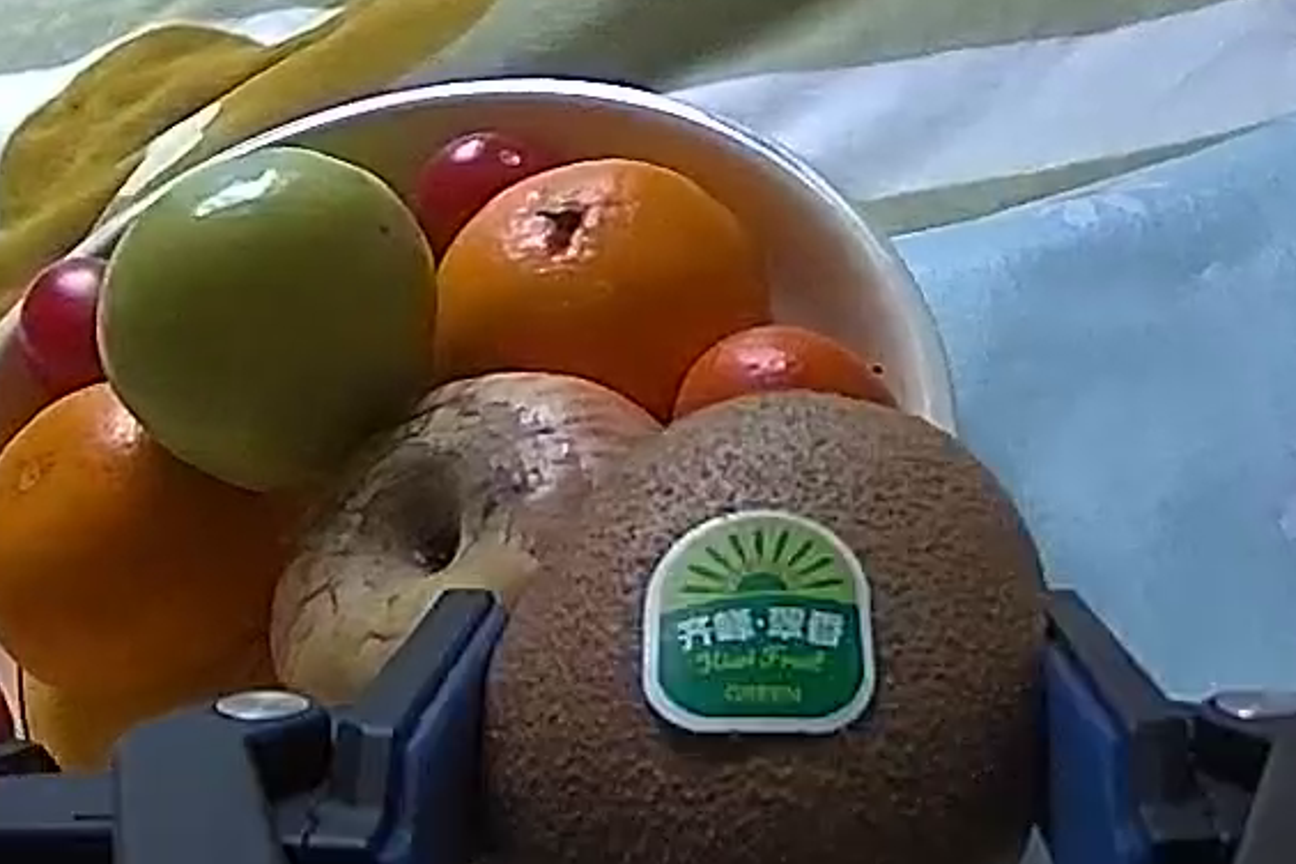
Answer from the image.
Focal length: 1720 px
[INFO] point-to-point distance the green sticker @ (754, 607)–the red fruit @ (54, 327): 0.24 meters.
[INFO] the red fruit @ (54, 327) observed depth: 0.32 meters.
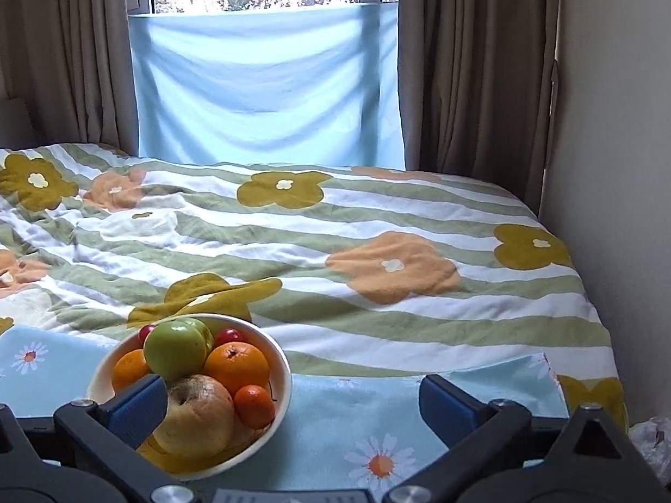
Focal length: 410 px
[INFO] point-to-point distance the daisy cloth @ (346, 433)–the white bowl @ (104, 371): 0.25 meters.
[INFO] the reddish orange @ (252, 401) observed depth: 0.33 meters.
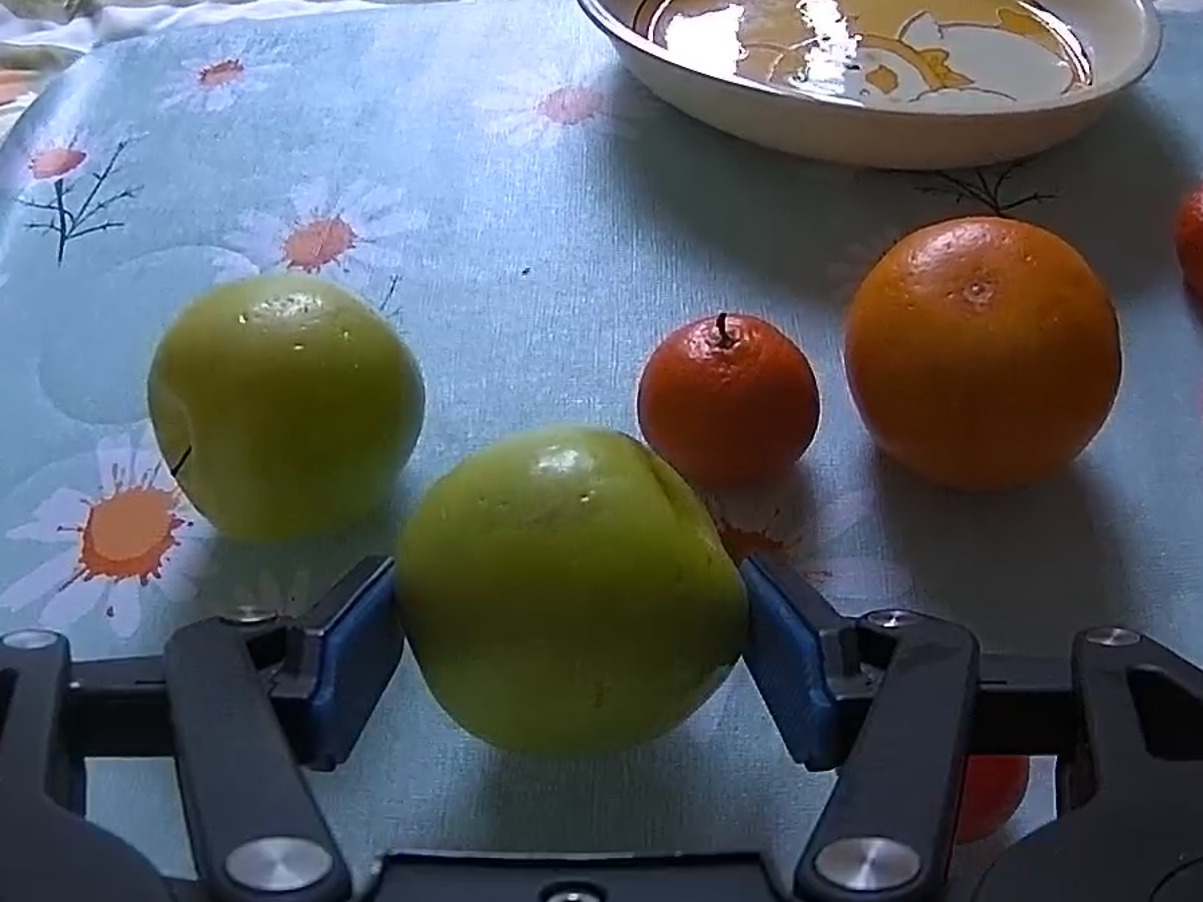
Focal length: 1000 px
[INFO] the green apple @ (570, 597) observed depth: 0.13 meters.
